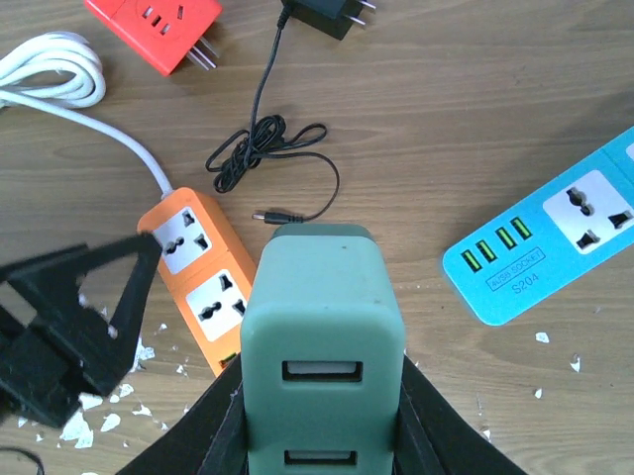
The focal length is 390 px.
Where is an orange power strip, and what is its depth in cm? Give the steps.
Position in the image: (205, 266)
Edges: (172, 295), (247, 255)
Size in pixels = sqrt((247 - 172)^2 + (295 - 255)^2) = 85 px
Real size ≈ 5.4 cm
Depth = focal length * real size / size in pixels = 390 * 5.4 / 85 = 24.8 cm
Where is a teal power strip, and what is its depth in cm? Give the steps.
Position in the image: (573, 223)
Edges: (533, 192), (586, 271)
Size in pixels = sqrt((586 - 533)^2 + (271 - 192)^2) = 95 px
Real size ≈ 4.8 cm
Depth = focal length * real size / size in pixels = 390 * 4.8 / 95 = 19.7 cm
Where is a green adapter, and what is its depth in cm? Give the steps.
Position in the image: (322, 333)
Edges: (242, 349), (403, 349)
Size in pixels = 403 - 242 = 161 px
Real size ≈ 2.5 cm
Depth = focal length * real size / size in pixels = 390 * 2.5 / 161 = 6.1 cm
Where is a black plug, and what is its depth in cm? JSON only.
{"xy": [333, 17], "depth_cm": 25.1}
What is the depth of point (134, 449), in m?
0.274
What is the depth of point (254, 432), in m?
0.065
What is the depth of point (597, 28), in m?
0.237
